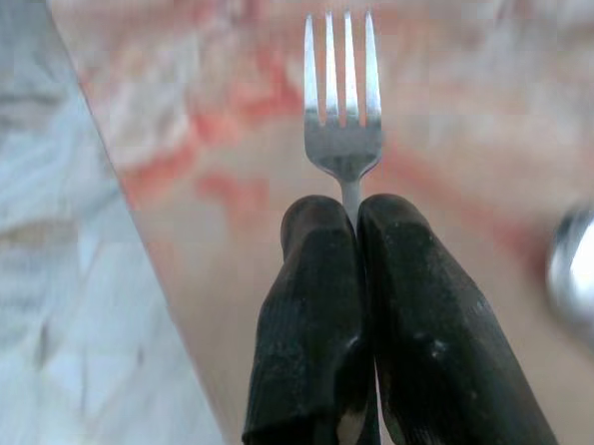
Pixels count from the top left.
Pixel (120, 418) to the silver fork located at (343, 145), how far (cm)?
85.2 centimetres.
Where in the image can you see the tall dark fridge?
Not in this picture.
